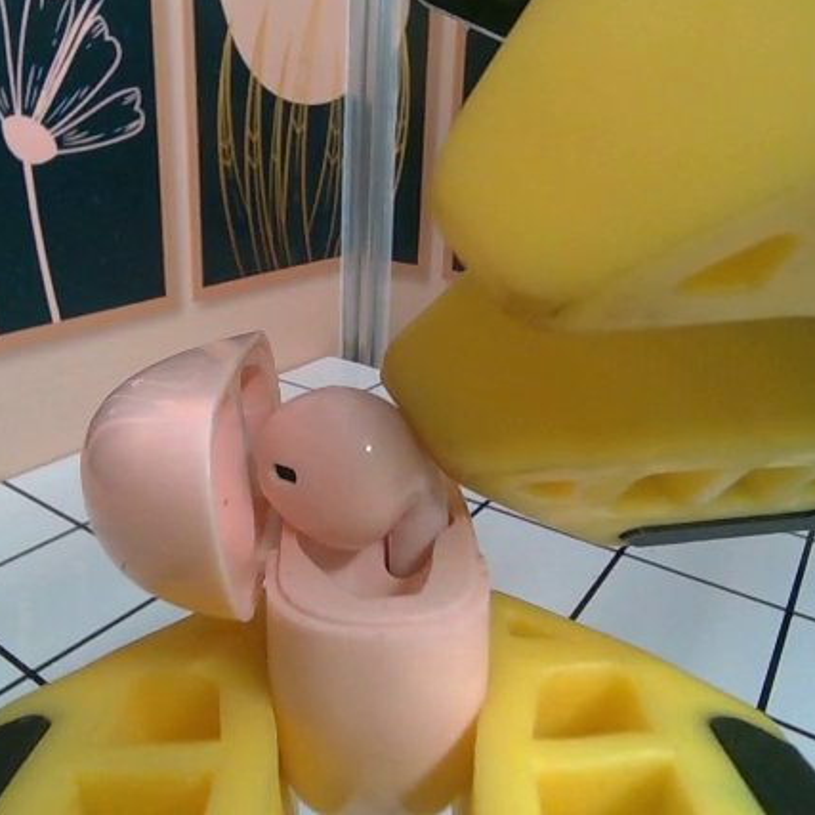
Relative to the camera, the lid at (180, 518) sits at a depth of 7.0cm.
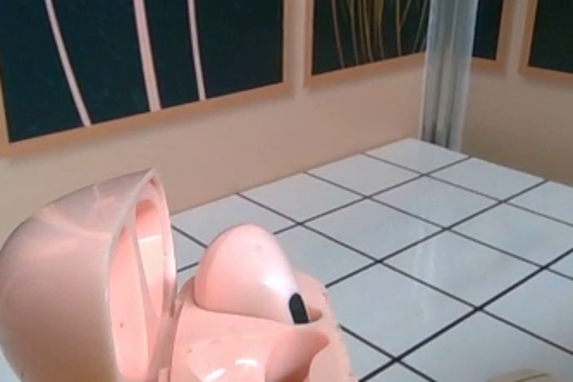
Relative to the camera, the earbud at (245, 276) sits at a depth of 8.5cm.
